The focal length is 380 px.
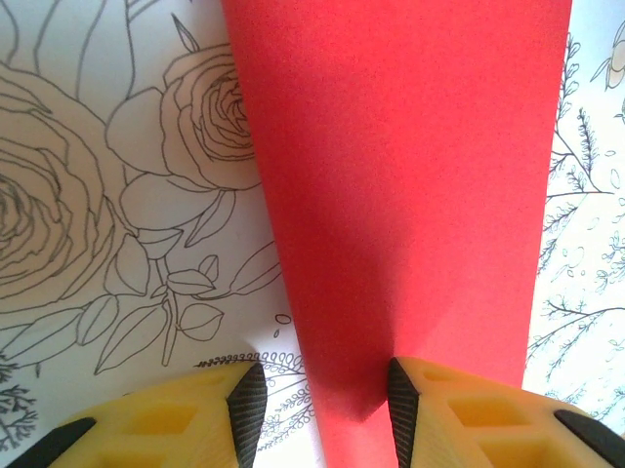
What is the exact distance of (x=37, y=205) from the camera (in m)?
0.060

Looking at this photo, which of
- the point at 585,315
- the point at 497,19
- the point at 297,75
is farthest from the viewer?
the point at 585,315

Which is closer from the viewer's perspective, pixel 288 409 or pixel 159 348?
pixel 159 348

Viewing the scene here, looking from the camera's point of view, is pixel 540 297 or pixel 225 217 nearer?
pixel 225 217

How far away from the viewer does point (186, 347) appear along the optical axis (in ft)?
0.265

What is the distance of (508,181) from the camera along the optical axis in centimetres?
10.8

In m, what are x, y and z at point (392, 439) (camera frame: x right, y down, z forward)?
(0.023, 0.063, 0.115)

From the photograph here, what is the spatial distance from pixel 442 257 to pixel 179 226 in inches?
2.68

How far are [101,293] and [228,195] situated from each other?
29mm

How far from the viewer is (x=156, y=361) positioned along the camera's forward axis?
7.9cm

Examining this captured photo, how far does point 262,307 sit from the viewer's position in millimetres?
86

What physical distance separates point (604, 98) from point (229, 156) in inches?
4.70

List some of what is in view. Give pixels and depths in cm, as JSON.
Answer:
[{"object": "tablecloth", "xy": [117, 194], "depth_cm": 6.5}]

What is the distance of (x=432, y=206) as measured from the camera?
0.311ft

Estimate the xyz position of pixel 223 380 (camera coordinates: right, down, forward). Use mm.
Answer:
(-19, 30, 77)

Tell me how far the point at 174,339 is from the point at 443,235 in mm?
70

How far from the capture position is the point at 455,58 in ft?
0.277

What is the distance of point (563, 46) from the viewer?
0.329 feet
